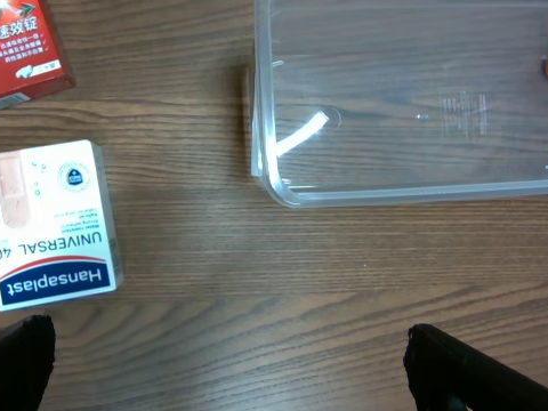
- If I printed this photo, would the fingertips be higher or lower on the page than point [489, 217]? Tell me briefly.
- In the photo, the fingertips appear lower than point [489, 217].
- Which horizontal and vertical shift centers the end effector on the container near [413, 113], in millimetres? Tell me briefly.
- It needs 159 mm to the right and 5 mm up.
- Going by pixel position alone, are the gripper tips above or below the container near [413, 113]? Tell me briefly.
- In the image, the gripper tips are below the container near [413, 113].
